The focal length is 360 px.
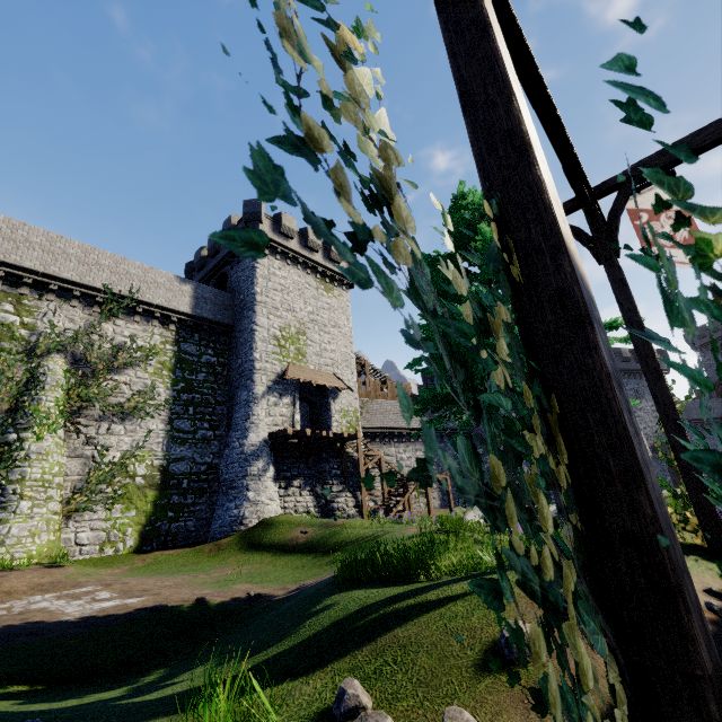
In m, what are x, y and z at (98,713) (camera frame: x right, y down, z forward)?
(-2.52, 3.39, 3.47)

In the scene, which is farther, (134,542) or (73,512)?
(134,542)

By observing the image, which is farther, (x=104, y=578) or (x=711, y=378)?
(x=711, y=378)

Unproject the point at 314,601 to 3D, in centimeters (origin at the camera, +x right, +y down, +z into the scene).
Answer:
(-75, 385, 578)

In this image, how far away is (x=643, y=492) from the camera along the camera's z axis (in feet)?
3.65

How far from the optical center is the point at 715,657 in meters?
1.10

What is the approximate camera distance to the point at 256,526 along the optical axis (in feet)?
62.2

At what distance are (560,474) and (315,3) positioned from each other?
140 centimetres

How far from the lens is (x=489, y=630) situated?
306 centimetres

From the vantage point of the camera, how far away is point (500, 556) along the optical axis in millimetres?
836

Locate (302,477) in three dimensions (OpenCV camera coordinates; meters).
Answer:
(-3.82, 7.69, 23.77)

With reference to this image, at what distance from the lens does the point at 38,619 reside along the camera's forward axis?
26.3 ft

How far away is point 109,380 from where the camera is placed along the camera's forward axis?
1969 cm

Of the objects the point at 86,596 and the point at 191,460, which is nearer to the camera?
the point at 86,596

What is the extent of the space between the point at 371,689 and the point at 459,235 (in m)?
10.1

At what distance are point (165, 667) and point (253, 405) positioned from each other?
1712cm

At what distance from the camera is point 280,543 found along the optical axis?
1653cm

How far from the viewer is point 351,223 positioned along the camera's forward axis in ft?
2.32

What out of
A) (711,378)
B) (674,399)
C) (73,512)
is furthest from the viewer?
(711,378)

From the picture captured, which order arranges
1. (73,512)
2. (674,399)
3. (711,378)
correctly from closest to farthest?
(674,399) < (73,512) < (711,378)

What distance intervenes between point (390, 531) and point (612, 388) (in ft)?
46.9

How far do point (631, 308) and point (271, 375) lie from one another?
20.7 meters

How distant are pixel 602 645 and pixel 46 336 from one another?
23577 millimetres
